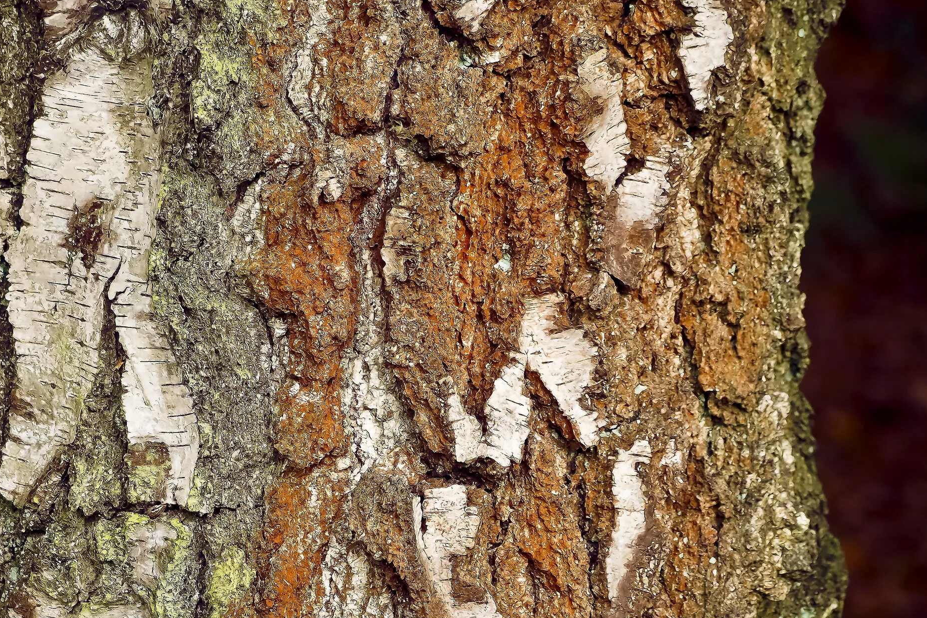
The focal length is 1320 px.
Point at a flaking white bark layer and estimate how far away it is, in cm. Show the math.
Location: (85, 274)
Endpoints: (90, 51), (161, 502)
Span in pixels = √((161 - 90)² + (502 - 51)²) = 457 px
True span ≈ 14.6 cm
Depth = focal length × true span / span in pixels = 1320 × 14.6 / 457 = 42.2 cm
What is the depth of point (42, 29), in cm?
41.7
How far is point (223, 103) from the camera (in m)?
0.42
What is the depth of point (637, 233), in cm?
42.5
